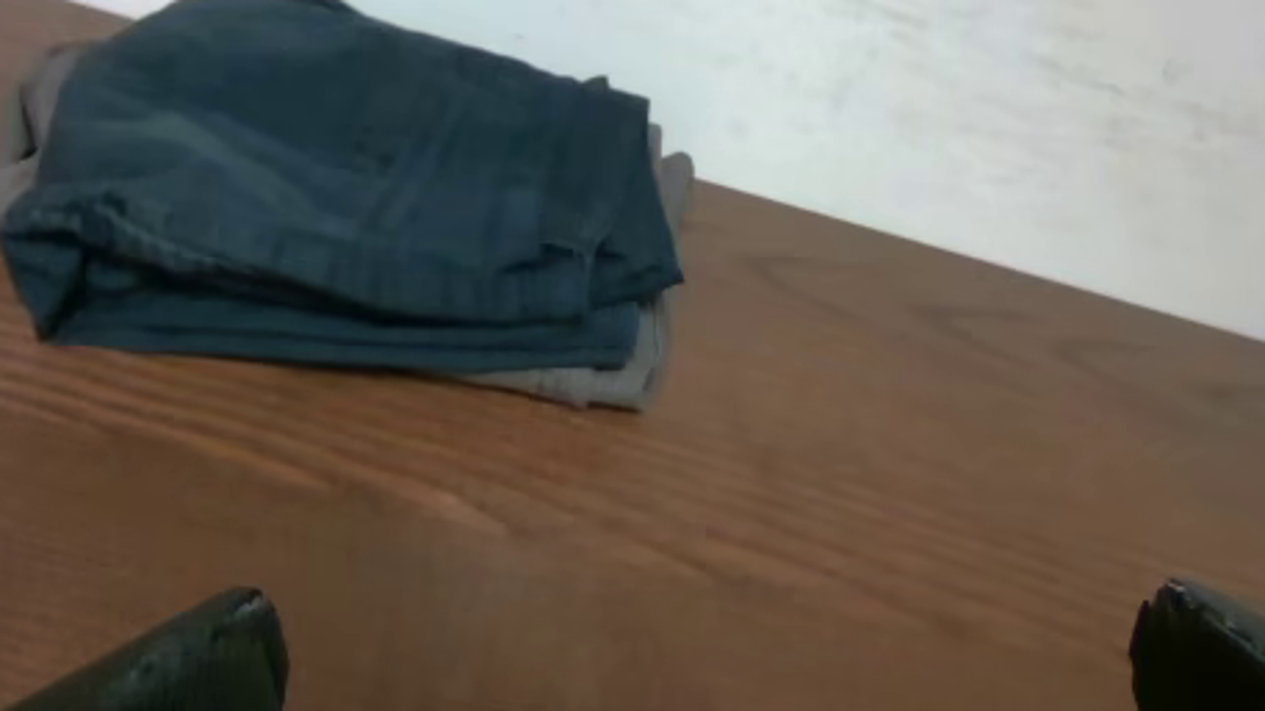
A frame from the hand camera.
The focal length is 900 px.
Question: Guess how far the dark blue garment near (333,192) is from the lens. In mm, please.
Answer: 381

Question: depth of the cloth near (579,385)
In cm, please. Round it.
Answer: 37

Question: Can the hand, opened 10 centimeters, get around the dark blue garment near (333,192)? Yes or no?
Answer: no

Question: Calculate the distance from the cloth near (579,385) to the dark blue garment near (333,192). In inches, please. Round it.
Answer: 5

